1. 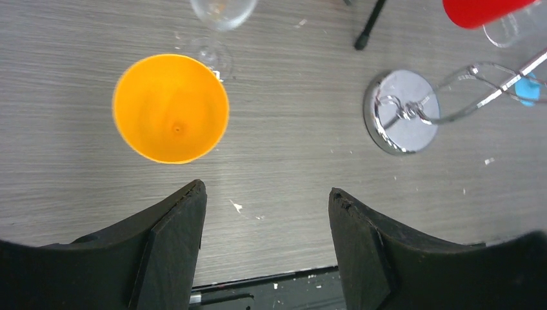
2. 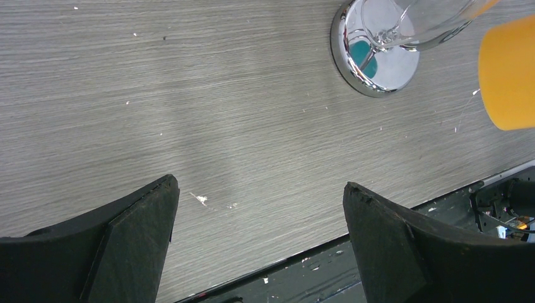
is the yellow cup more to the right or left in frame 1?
left
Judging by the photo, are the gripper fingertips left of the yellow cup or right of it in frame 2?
left
